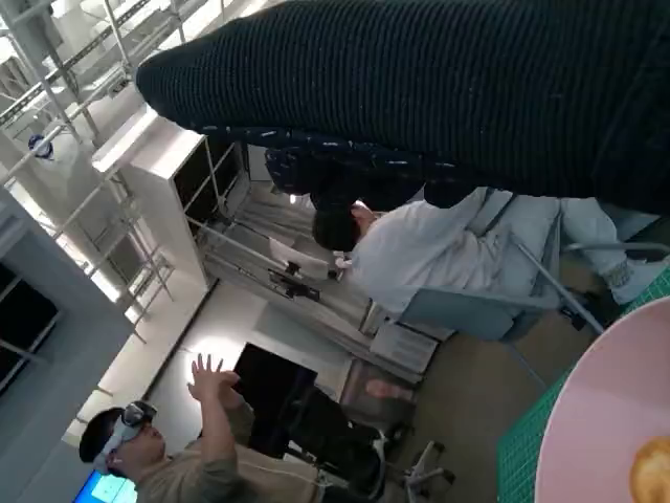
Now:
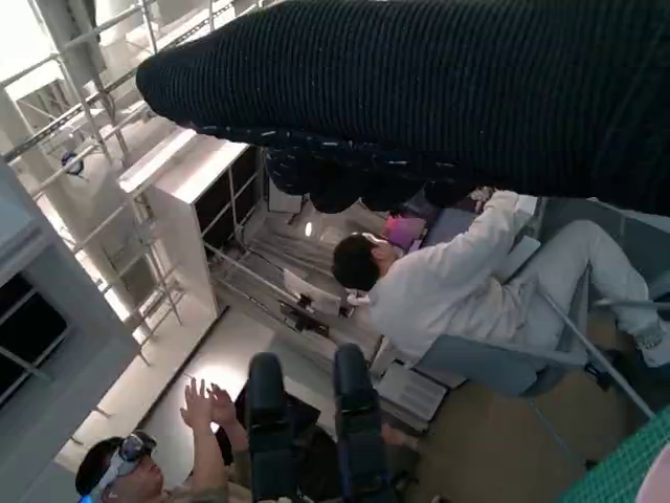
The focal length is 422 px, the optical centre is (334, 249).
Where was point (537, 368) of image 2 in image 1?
[513, 314]
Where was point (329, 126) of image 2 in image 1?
on the gripper
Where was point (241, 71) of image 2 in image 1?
on the gripper
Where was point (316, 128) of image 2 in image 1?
on the gripper
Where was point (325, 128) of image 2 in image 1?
on the gripper
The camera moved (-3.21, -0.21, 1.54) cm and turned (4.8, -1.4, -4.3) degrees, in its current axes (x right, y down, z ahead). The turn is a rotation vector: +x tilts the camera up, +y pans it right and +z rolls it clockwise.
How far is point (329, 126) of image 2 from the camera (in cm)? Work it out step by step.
Same point in image 1: it moves with the camera, so can't triangulate
Estimated depth ≈ 7.5 cm
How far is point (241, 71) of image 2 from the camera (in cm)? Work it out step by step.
Same point in image 1: it moves with the camera, so can't triangulate
Estimated depth ≈ 7.7 cm
